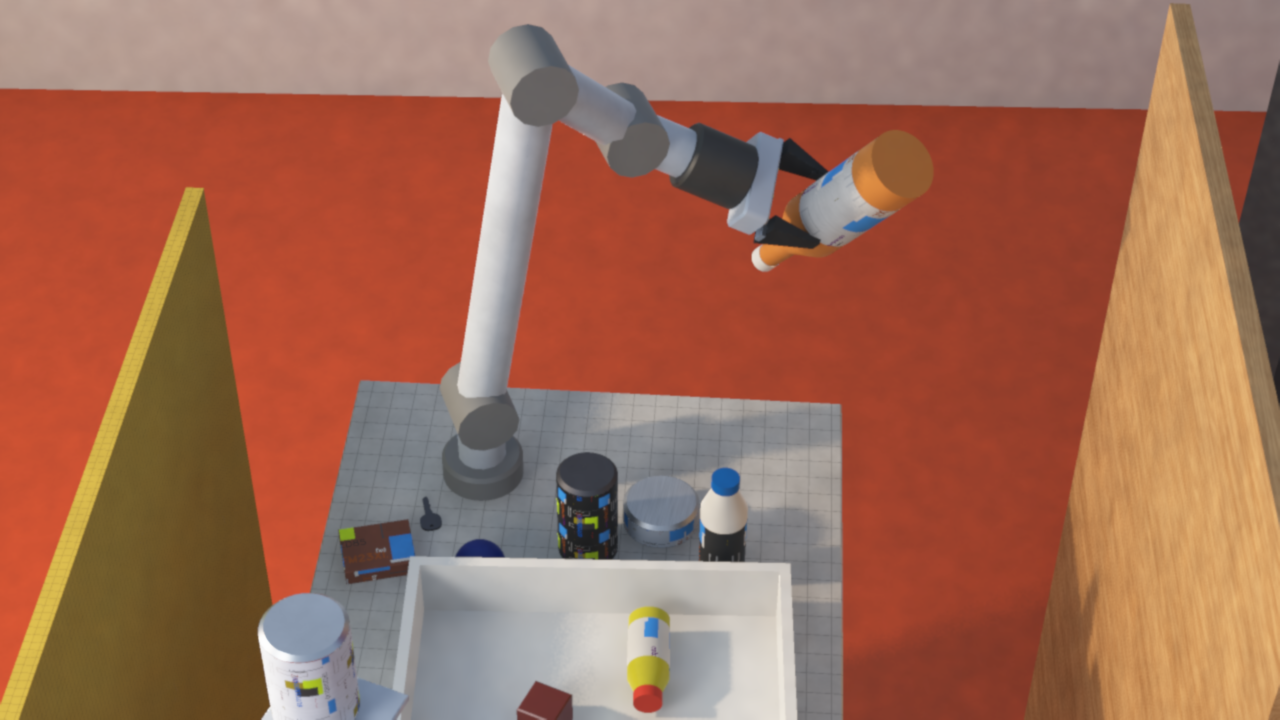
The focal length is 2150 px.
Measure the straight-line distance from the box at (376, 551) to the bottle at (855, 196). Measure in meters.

0.64 m

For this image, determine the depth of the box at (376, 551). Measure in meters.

2.34 m

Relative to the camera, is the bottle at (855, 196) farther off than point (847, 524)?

No

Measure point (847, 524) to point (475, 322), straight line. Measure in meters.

1.54 m

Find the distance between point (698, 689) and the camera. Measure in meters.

2.23 m

